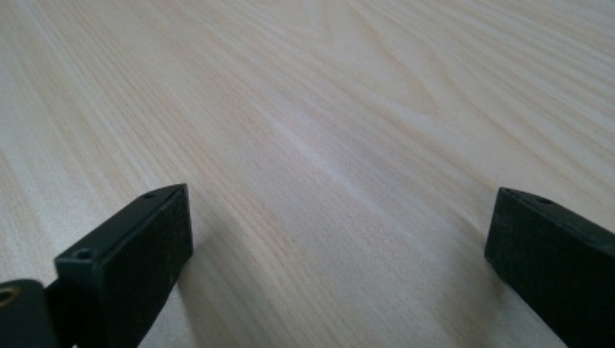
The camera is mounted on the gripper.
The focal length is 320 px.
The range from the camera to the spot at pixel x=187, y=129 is 0.12 m.
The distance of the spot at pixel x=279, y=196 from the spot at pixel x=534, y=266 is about 0.07 m.
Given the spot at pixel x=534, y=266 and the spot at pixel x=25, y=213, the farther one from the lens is the spot at pixel x=25, y=213.
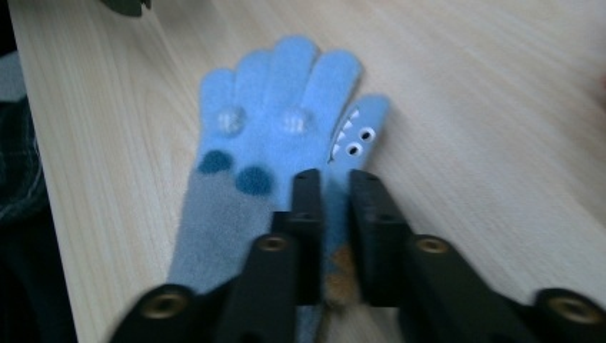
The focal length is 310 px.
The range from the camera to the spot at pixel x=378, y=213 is 0.07 m.
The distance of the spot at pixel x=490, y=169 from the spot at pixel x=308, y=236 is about 0.08 m.
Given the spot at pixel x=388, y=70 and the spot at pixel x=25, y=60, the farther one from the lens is the spot at pixel x=25, y=60.
